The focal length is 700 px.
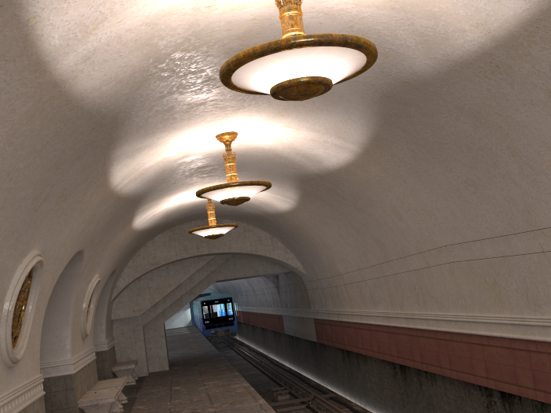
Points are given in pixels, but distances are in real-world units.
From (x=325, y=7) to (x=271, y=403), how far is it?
13.7 m

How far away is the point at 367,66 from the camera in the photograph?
4529 millimetres

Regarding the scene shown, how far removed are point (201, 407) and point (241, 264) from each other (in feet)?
29.2

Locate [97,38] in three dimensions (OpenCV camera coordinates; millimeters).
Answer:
(-1173, -1107, 4622)

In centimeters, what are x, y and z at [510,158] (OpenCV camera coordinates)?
(223, -45, 665)

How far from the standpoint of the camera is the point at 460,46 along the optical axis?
5590 mm

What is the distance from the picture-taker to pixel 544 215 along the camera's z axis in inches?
266

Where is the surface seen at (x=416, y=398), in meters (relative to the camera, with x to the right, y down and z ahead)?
(2.44, 3.33, 12.01)

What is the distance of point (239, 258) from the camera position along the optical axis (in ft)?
69.3

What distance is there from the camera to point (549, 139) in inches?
234

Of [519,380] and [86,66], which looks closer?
[86,66]

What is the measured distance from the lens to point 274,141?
32.0ft

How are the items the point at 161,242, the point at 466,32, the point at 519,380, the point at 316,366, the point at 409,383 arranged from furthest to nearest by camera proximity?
the point at 316,366 > the point at 161,242 > the point at 409,383 > the point at 519,380 > the point at 466,32

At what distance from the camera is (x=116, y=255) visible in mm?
14626

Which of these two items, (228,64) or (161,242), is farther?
(161,242)

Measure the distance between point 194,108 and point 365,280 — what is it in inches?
268

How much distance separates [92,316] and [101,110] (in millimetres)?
8467

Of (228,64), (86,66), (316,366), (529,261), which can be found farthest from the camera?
(316,366)

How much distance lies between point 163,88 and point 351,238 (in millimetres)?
7243

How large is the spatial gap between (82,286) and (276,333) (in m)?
16.8

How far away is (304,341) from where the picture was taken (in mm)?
22050

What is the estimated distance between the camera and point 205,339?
110 feet

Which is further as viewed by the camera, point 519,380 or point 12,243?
point 519,380
